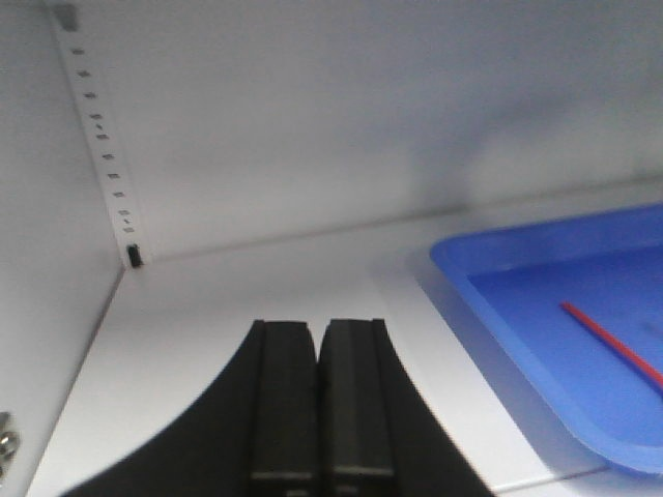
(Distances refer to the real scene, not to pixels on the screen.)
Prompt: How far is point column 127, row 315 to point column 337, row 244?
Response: 218 millimetres.

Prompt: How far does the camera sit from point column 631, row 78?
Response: 580 millimetres.

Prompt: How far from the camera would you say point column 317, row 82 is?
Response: 522 millimetres.

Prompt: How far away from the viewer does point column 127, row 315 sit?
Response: 455 millimetres.

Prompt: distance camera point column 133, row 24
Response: 473 millimetres.

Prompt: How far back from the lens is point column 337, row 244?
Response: 547 millimetres.

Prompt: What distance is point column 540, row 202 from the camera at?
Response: 598 millimetres.

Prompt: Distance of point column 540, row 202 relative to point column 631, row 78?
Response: 169 millimetres.

